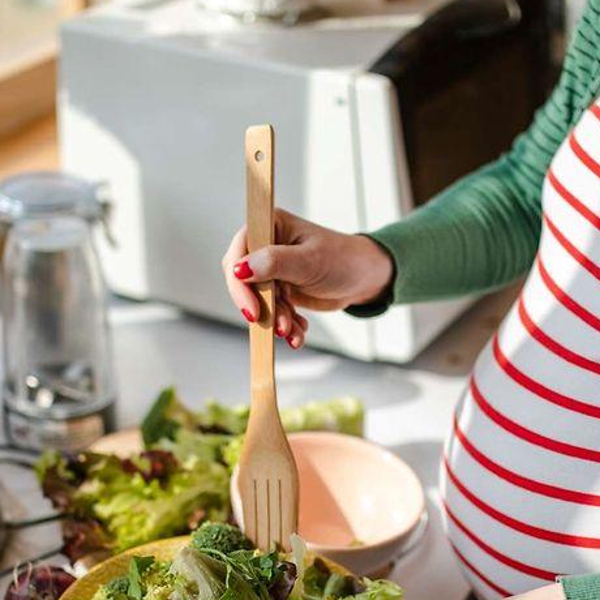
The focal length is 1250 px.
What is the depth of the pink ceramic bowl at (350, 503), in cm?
118.7
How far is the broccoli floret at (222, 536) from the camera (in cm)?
93.4
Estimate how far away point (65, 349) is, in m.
1.318
